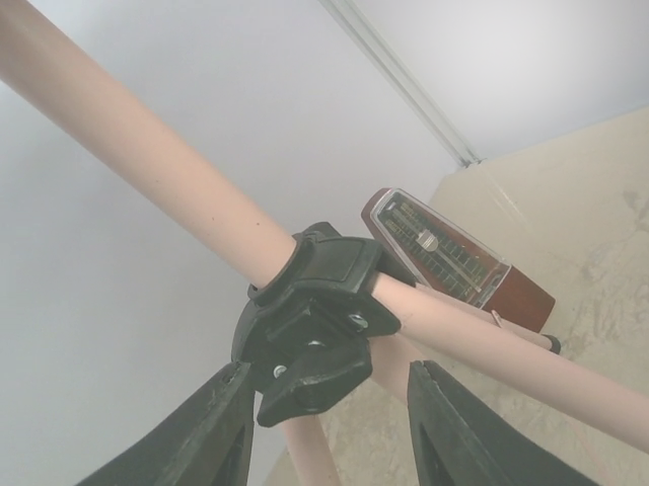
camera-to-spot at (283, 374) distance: 0.108m
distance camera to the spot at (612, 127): 0.506m
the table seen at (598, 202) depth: 0.438m
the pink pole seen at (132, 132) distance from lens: 0.097m
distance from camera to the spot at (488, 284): 0.378m
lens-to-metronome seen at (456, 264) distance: 0.375m
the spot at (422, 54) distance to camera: 0.681m
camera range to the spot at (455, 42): 0.632m
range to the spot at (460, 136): 0.769m
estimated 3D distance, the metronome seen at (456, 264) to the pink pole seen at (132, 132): 0.330m
